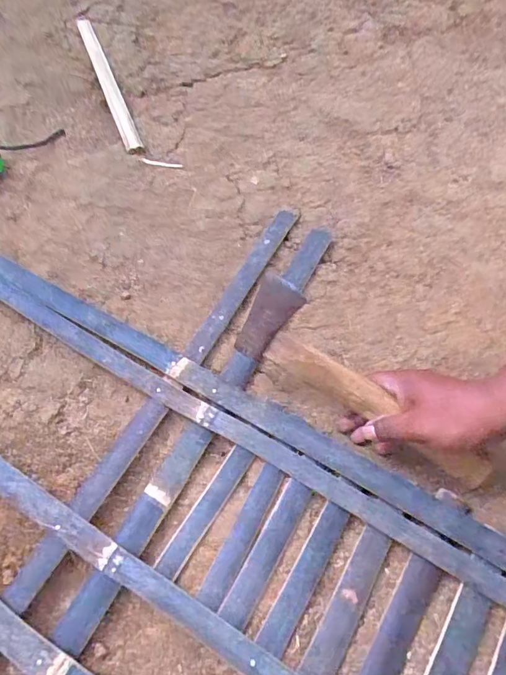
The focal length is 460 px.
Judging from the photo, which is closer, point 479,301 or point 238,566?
point 238,566

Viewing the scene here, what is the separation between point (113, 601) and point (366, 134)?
70.2 cm

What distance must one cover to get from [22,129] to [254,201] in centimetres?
42.2

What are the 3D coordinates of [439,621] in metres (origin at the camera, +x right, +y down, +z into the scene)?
(0.166, 0.252, 0.411)

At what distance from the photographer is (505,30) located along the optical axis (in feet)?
2.778

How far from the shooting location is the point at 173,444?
1.626 ft

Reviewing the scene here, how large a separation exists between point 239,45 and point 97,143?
35.6 cm

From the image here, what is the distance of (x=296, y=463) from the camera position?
0.460 metres

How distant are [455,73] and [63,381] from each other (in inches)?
31.50

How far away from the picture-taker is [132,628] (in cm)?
42.3

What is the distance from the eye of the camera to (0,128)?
0.751 metres

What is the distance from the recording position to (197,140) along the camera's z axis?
0.731 meters

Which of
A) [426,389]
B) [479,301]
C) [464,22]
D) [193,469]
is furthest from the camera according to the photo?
[464,22]

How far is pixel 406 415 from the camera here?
1.393 ft

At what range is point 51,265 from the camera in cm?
61.8

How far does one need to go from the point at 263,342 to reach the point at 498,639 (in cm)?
33.2

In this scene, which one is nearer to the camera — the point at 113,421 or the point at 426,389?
the point at 426,389

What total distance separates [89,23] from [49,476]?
0.858 metres

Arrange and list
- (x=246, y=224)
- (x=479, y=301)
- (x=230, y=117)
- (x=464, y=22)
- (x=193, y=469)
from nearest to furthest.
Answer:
(x=193, y=469)
(x=479, y=301)
(x=246, y=224)
(x=230, y=117)
(x=464, y=22)

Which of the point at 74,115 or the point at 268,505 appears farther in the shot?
the point at 74,115

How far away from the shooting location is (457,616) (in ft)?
1.327

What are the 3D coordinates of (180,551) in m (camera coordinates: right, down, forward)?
(-0.069, 0.204, 0.443)

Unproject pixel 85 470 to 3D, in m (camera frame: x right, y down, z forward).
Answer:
(-0.179, 0.143, 0.497)
